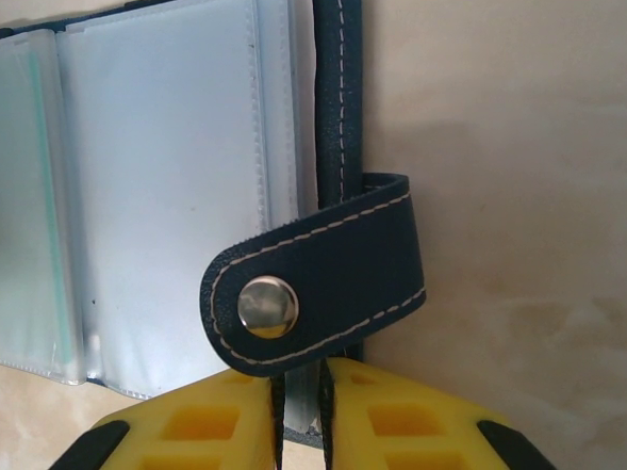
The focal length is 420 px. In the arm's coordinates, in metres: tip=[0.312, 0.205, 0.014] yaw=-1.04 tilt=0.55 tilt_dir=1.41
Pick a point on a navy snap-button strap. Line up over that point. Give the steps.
Navy snap-button strap: at (312, 278)
Going straight down, the gripper lands at: (304, 377)
Offset right in the picture ~ 0.013 m
Offset up in the picture ~ 0.030 m
Picture right, in the arm's axes = (cos(yaw), sin(yaw)) = (cos(-1.04), sin(-1.04)) = (0.506, -0.862)
Picture up, in the arm's axes = (-sin(yaw), cos(yaw)) = (0.862, 0.506)
Move = offset right * picture right + offset up * picture up = 0.013 * (0.506, -0.862) + 0.030 * (0.862, 0.506) = (0.032, 0.004) m
Goal = tip + move = (0.312, 0.205) + (0.032, 0.004) = (0.344, 0.209) m
Distance to move = sqrt(0.032**2 + 0.004**2) = 0.032 m
Lined up before the move (within 0.02 m)? 0.032 >= 0.02, so no
